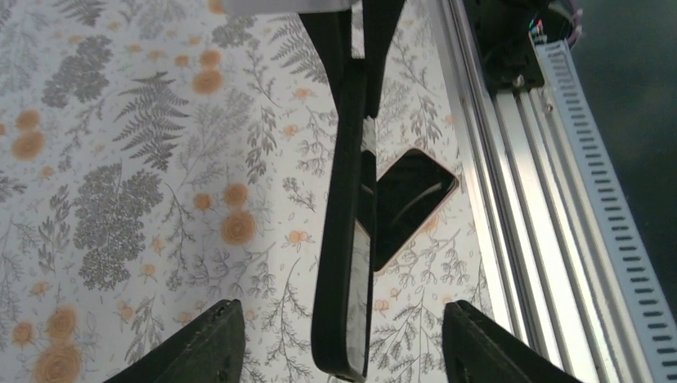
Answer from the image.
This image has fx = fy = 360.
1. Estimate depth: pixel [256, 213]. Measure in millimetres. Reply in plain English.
From the lens, pixel [256, 213] is about 404 millimetres away.
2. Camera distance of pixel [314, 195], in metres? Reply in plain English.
Pixel [314, 195] has a depth from the camera of 0.410 metres.
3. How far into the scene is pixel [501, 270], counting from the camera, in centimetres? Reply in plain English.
Pixel [501, 270] appears at a camera distance of 37.3 centimetres.
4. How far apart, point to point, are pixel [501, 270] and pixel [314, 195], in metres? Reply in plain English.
The distance from pixel [501, 270] to pixel [314, 195] is 0.219 metres.
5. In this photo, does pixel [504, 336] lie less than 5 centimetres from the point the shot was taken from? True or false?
False.
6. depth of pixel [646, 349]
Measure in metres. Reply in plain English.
The z-distance from the camera to pixel [646, 349] is 0.335 metres.
